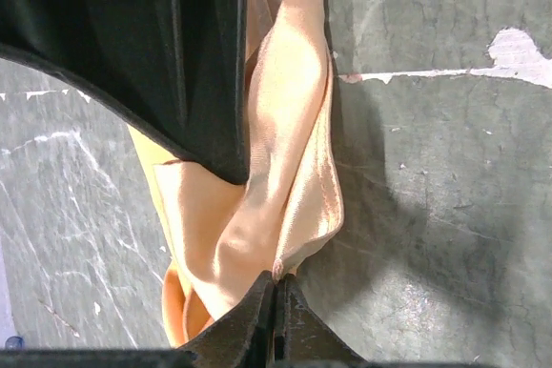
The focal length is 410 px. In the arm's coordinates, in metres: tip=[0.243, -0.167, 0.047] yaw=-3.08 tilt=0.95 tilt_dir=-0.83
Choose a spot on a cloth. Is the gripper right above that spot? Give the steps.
Cloth: at (242, 231)
Where the gripper would land: (339, 260)
Gap right in the picture ≈ -0.030 m
Gap up in the picture ≈ 0.012 m
Picture right, in the arm's axes = (cos(yaw), sin(yaw)) = (cos(-3.08), sin(-3.08)) = (-0.998, -0.062)
Picture up, in the arm's axes = (-sin(yaw), cos(yaw)) = (0.062, -0.998)
Move = gap right * picture right + gap up * picture up = -0.030 * (-0.998, -0.062) + 0.012 * (0.062, -0.998) = (0.031, -0.010) m
Goal = tip + move = (0.243, -0.167) + (0.031, -0.010) = (0.274, -0.177) m
Length of the move = sqrt(0.031^2 + (-0.010)^2) = 0.033 m
Lined up (within 0.02 m)? 0.033 >= 0.02, so no
